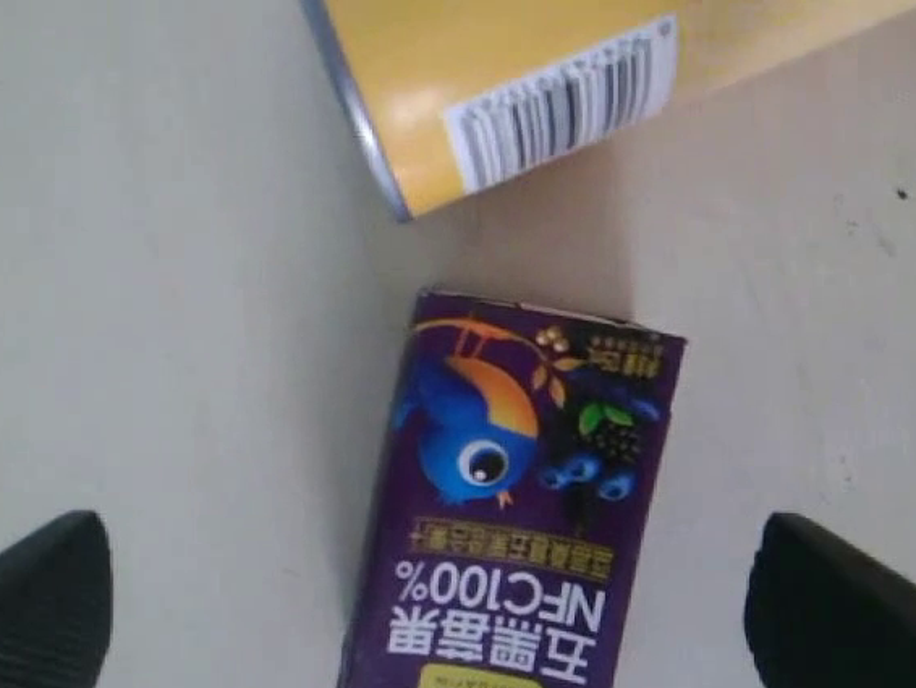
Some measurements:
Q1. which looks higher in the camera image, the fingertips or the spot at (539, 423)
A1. the spot at (539, 423)

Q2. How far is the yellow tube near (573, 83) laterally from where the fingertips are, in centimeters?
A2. 2.0cm to the right

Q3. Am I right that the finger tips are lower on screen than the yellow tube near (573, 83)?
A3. yes

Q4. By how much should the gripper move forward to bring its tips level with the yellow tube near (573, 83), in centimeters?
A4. 2.3cm

